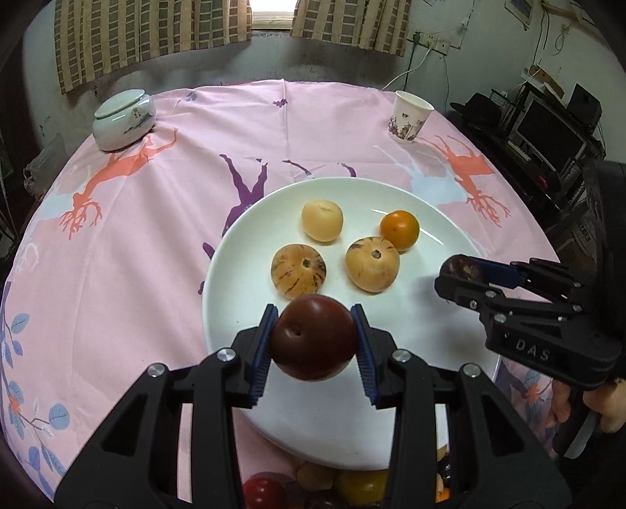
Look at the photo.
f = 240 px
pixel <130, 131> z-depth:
289 mm
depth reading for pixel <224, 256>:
174 mm
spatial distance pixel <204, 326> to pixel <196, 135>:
311 mm
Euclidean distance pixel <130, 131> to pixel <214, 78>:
712 mm
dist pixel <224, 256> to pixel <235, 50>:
987 mm
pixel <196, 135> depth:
317 mm
